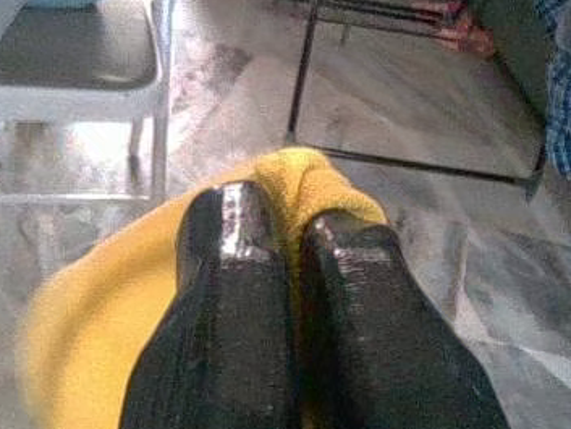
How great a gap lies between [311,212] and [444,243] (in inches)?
50.32

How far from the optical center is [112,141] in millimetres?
1318

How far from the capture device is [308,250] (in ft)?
0.27

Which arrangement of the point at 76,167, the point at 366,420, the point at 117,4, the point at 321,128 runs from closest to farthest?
the point at 366,420
the point at 117,4
the point at 76,167
the point at 321,128

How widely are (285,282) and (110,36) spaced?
2.727ft

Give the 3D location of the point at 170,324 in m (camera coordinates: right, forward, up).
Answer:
(-0.012, 0.069, -0.011)

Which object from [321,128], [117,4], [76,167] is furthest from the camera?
[321,128]

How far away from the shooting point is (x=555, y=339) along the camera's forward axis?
120.7 centimetres

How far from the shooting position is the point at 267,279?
72 mm

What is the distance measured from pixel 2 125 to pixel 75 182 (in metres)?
0.22

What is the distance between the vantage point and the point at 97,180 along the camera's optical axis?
1.23 metres

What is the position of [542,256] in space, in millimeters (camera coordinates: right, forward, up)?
(514, 1366, -83)

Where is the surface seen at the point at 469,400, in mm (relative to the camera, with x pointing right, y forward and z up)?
(17, 63, -17)

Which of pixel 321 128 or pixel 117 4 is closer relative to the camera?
pixel 117 4

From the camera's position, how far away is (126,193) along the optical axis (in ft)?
4.00

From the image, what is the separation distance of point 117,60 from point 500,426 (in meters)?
0.80

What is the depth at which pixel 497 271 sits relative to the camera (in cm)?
130.3

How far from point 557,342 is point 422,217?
340mm

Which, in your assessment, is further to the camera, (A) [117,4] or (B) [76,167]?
(B) [76,167]

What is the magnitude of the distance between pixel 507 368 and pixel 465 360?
114.1 centimetres

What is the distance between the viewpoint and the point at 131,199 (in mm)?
1196

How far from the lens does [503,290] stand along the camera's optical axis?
4.161 feet
